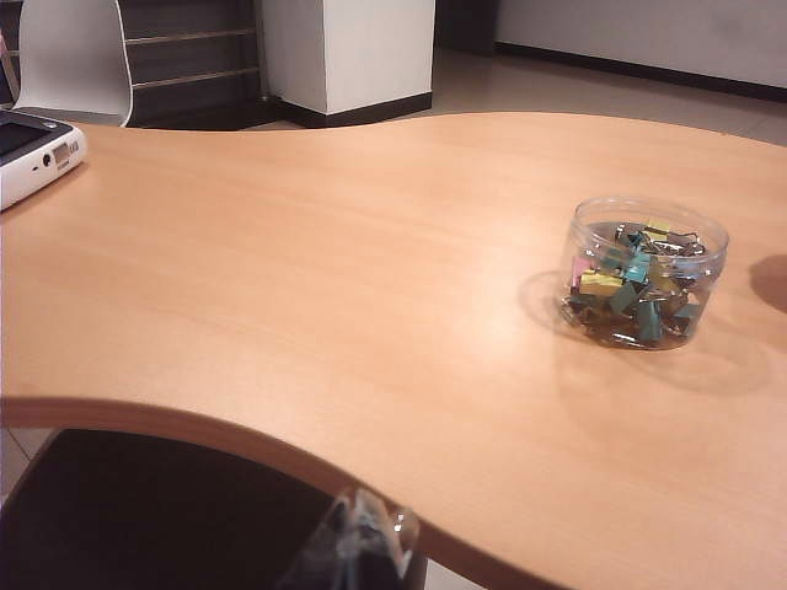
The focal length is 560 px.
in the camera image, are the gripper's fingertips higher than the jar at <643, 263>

No.

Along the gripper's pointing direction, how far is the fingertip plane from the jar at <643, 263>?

24.9 cm.

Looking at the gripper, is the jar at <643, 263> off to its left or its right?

Right.

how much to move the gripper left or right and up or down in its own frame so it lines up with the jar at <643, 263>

Right: 15.5 cm and down: 7.0 cm.

